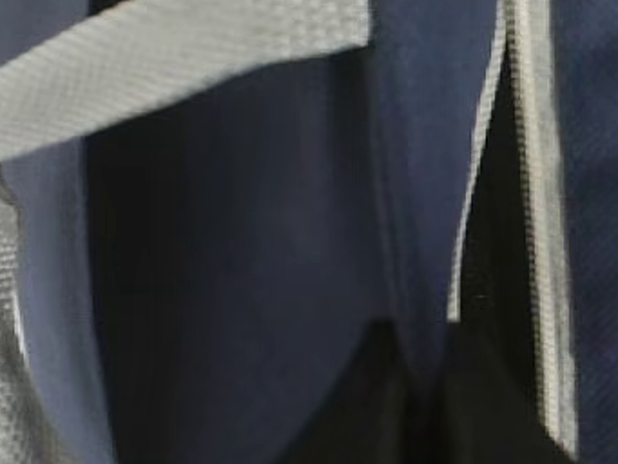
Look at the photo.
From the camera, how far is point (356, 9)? roughly 10.1 centimeters
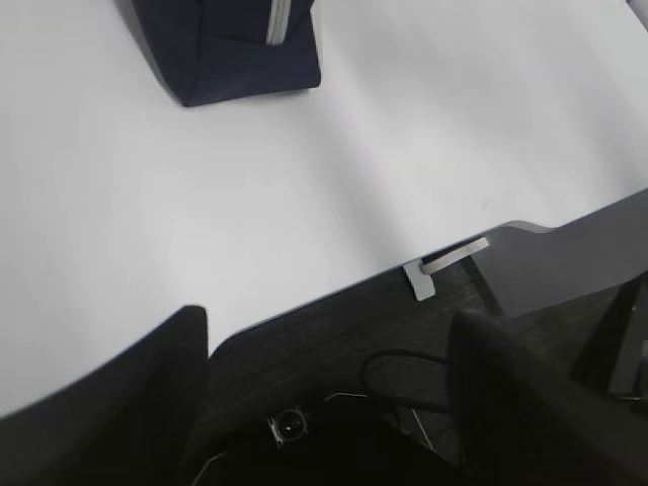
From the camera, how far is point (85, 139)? roughly 38.8 centimeters
